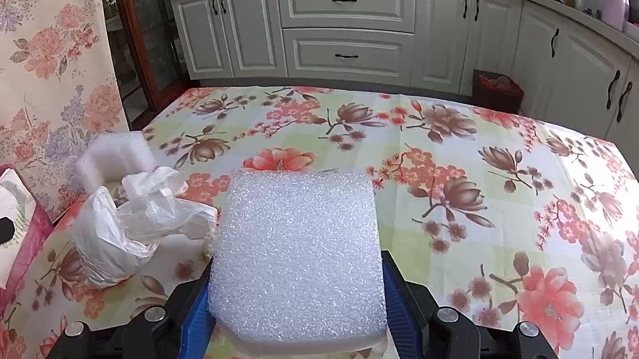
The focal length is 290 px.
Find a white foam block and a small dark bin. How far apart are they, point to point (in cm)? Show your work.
White foam block: at (295, 282), depth ≈ 9.1 cm
Small dark bin: at (494, 91), depth ≈ 110.2 cm
Difference across the image ≈ 103.5 cm
Depth difference = 110.2 - 9.1 = 101.1 cm
Straight-line distance = √(difference across the image² + depth difference²) = √(103.5² + 101.1²) = 144.7 cm
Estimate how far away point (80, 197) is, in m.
0.303
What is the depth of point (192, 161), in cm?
32.6
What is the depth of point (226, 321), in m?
0.084
